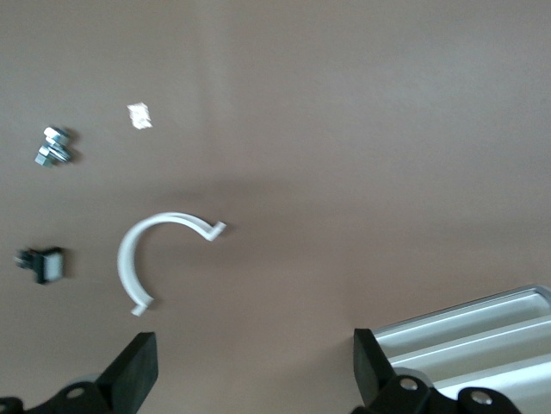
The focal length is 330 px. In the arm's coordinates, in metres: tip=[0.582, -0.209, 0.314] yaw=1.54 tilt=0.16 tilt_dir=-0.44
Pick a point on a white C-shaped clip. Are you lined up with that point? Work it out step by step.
White C-shaped clip: at (209, 232)
Spot straight below the gripper: (285, 200)
Offset right in the image ≈ -0.109 m
Offset up in the image ≈ -0.042 m
Image right, in the arm's axes = (cos(yaw), sin(yaw)) = (cos(1.54), sin(1.54)) = (0.031, 1.000)
Image up, in the arm's axes = (-sin(yaw), cos(yaw)) = (-1.000, 0.031)
Move = offset right × image right + offset up × image up = -0.109 × (0.031, 1.000) + (-0.042) × (-1.000, 0.031) = (0.039, -0.110) m
New position = tip + move = (0.582, -0.209) + (0.039, -0.110) = (0.621, -0.319) m
Distance to move = √(0.039² + (-0.110)²) = 0.117 m
Lined up (within 0.02 m)? 0.117 ≥ 0.02, so no
